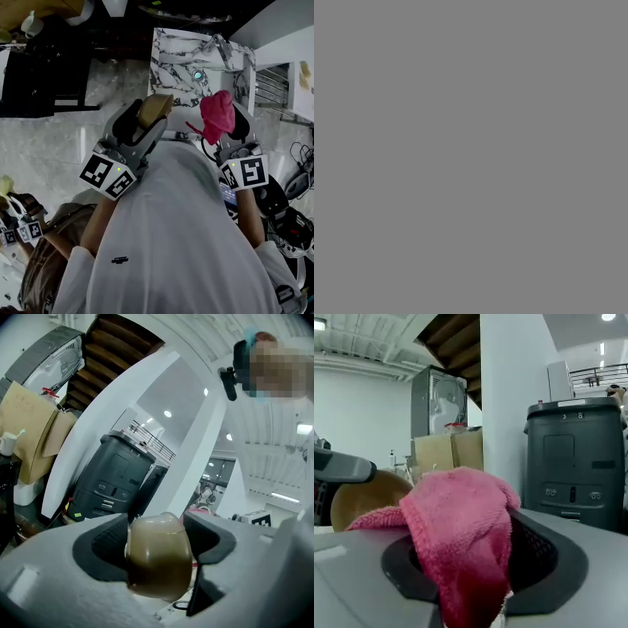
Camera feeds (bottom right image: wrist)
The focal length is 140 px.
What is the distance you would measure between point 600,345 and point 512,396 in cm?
501.2

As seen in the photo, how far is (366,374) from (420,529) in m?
3.704

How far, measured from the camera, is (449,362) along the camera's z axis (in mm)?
2001

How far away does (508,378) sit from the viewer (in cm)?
86.8

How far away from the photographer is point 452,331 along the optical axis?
1.419m

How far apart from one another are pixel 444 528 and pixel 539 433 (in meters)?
0.771

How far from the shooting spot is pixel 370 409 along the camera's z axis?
8.358 ft

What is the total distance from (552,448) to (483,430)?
1.372ft

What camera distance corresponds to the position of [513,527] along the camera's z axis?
9.4cm

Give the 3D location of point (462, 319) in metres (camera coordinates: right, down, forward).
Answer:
(-0.171, -1.834, 1.181)

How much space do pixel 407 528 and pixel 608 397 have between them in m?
0.808

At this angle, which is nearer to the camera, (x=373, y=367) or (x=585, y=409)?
(x=585, y=409)

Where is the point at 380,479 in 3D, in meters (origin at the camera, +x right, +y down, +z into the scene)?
(-0.105, 0.013, 0.159)

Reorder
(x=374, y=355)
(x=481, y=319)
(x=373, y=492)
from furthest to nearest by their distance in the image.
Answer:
(x=374, y=355)
(x=481, y=319)
(x=373, y=492)

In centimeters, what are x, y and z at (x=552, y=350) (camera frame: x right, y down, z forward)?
(144.0, -211.8, 176.3)

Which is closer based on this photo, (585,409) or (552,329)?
(585,409)

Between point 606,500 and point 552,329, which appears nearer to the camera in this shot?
point 606,500

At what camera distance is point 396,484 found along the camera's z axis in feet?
0.557

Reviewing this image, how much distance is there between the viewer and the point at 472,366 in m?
1.929

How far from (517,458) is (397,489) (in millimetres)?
976

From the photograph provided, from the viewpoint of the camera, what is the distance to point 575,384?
3.591m

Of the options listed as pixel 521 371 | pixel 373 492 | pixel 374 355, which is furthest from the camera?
pixel 374 355

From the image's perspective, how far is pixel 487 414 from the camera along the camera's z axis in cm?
82.0
